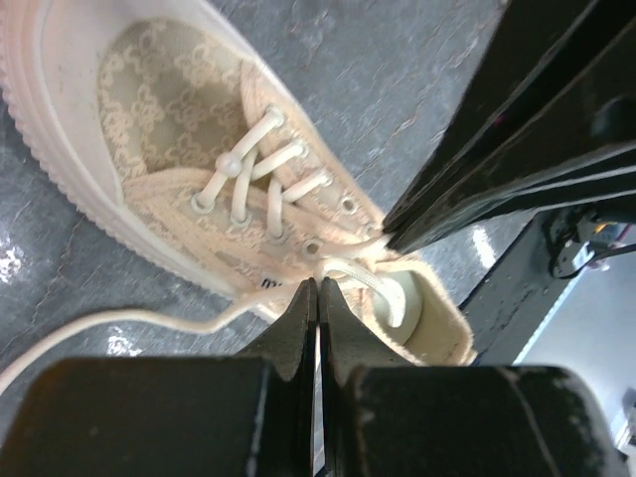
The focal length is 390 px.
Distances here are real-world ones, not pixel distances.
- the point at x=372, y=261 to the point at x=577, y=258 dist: 36.6 centimetres.
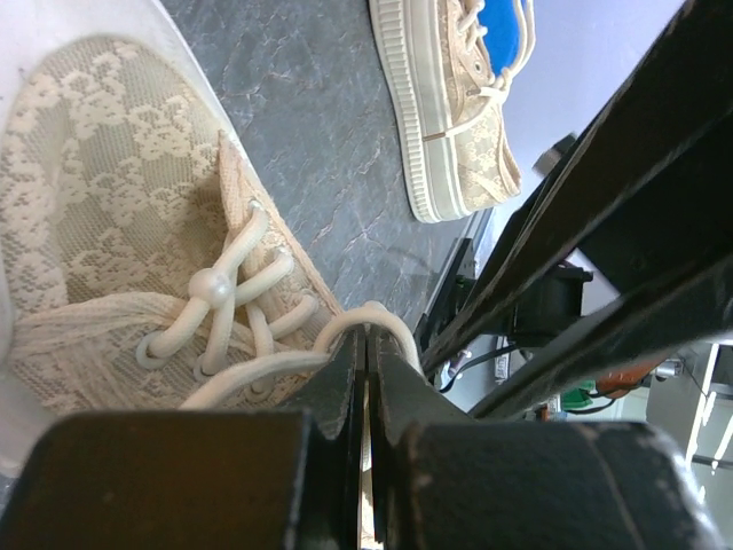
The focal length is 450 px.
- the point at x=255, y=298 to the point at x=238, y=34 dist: 12.7 centimetres.
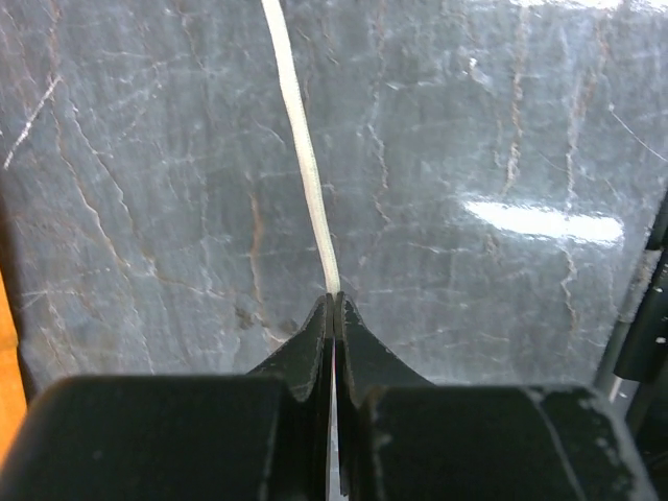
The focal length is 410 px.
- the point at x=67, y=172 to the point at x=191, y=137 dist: 8.0 centimetres.
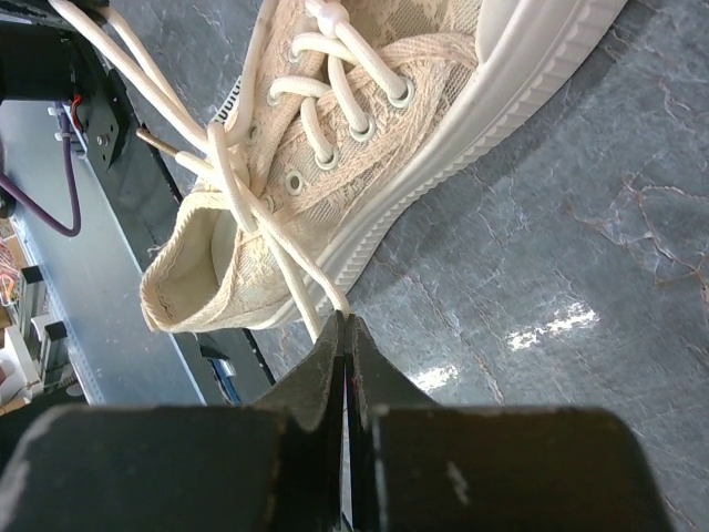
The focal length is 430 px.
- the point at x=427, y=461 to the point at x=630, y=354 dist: 15.1 centimetres.
